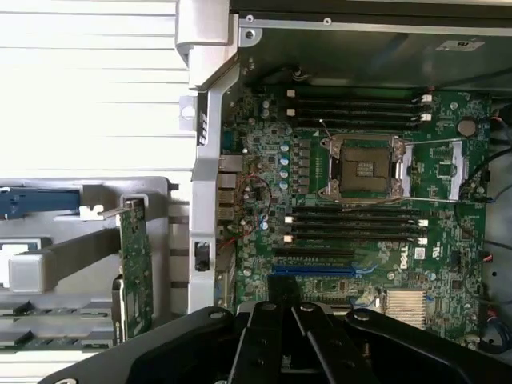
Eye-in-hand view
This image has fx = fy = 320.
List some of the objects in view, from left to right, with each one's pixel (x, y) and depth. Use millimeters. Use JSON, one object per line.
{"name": "blue plastic part", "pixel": [15, 202], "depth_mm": 243}
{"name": "green circuit board card", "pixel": [135, 250], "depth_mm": 321}
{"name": "blue plastic part", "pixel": [278, 270], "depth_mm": 364}
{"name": "green motherboard", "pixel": [358, 196], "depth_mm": 360}
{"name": "silver heatsink", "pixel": [409, 306], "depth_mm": 363}

